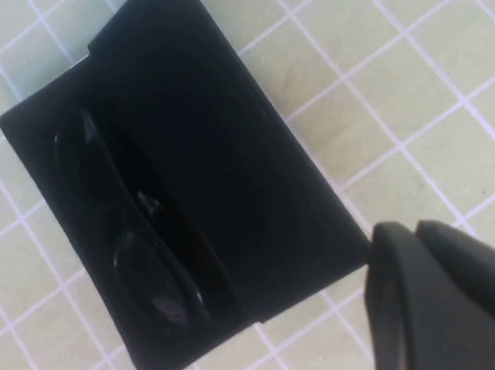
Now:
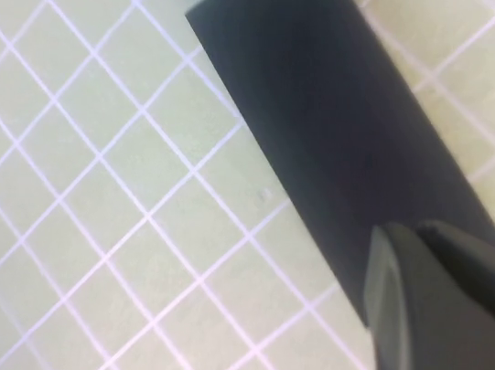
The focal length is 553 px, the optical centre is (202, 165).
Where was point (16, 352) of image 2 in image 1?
out of view
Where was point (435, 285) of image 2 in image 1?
on the gripper
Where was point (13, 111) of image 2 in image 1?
out of view
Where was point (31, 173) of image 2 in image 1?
out of view
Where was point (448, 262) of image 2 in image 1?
on the gripper
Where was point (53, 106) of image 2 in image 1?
out of view
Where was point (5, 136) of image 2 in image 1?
out of view
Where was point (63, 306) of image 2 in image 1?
out of view
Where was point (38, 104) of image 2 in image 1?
out of view
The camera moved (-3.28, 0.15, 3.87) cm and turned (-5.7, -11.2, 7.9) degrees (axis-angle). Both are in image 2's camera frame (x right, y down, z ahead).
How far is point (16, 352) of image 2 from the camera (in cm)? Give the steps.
In image 1: out of view, so can't triangulate
Depth by eye ≈ 36.6 cm
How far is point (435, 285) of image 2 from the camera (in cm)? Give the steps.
In image 1: it moves with the camera, so can't triangulate
Depth by eye ≈ 8.5 cm
